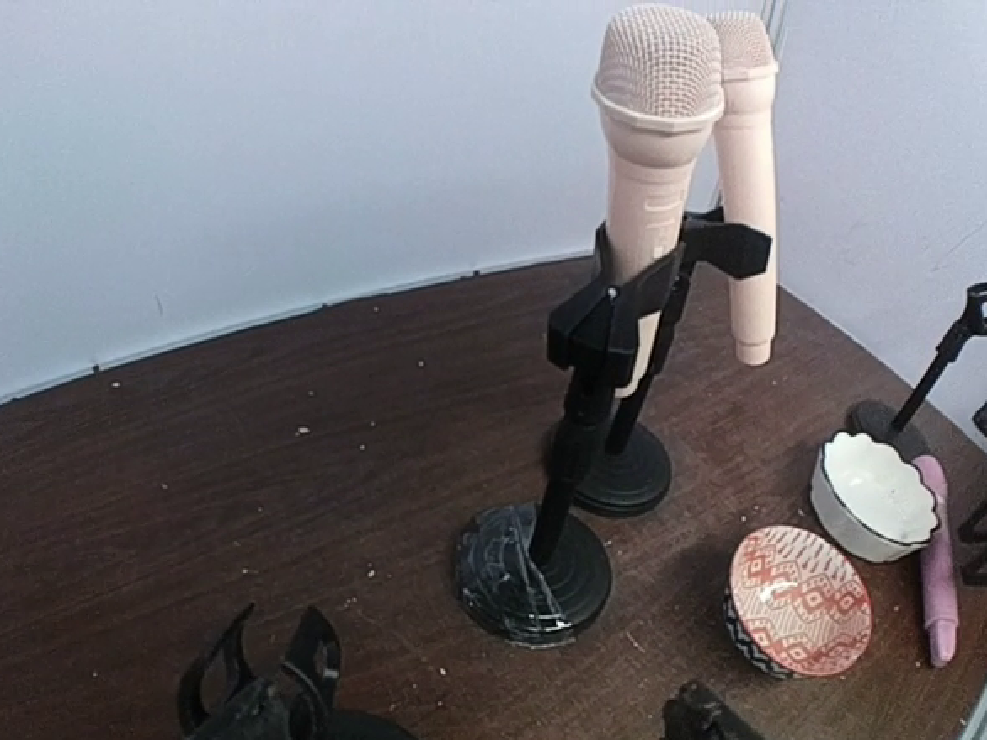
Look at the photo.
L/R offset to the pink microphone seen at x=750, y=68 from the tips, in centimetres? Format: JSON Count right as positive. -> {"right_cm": 14.1}
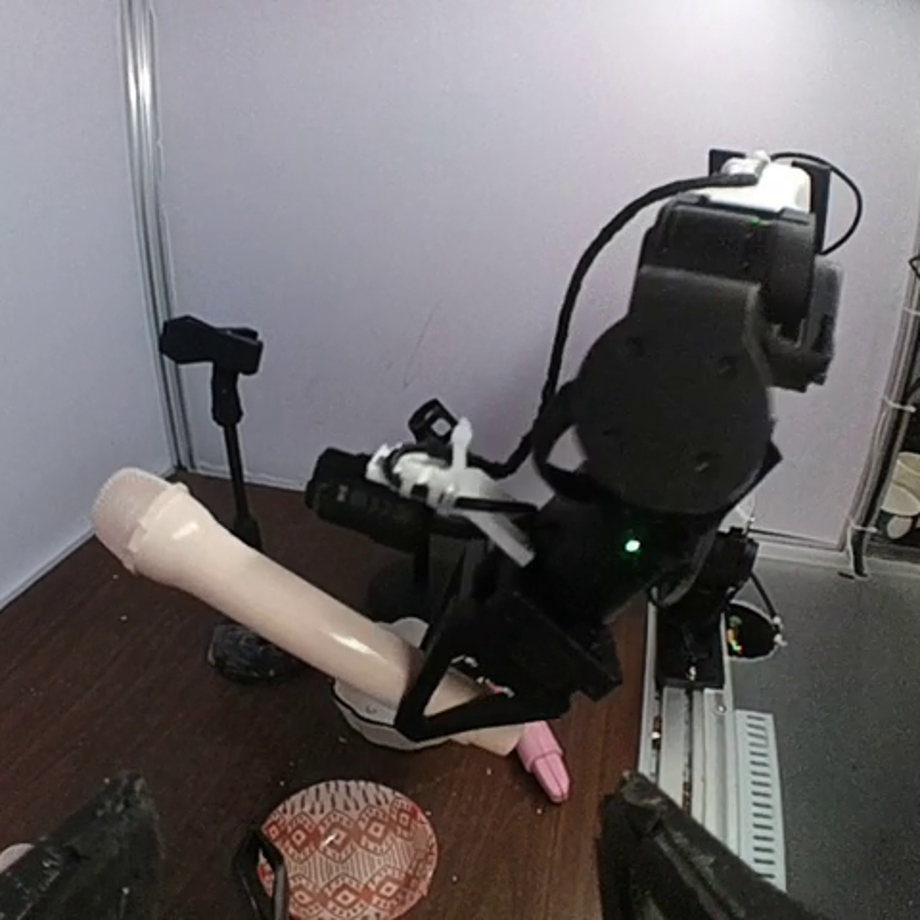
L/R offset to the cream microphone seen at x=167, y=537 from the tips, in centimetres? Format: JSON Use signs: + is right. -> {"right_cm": -9.6}
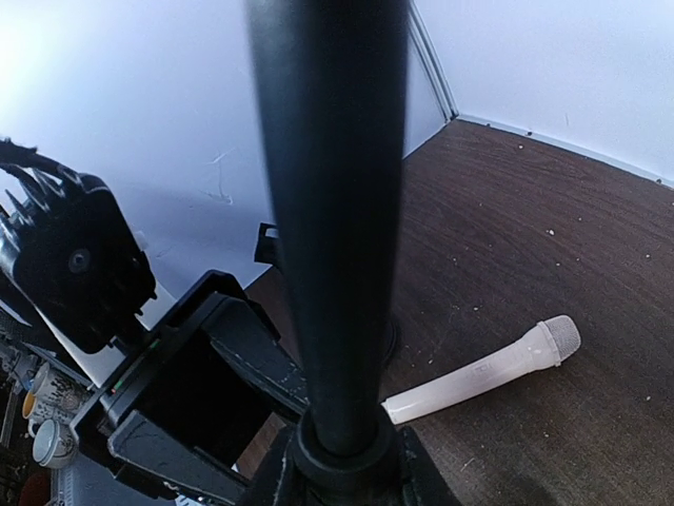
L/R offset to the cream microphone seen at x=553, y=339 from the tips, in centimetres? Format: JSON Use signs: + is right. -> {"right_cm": 19.9}
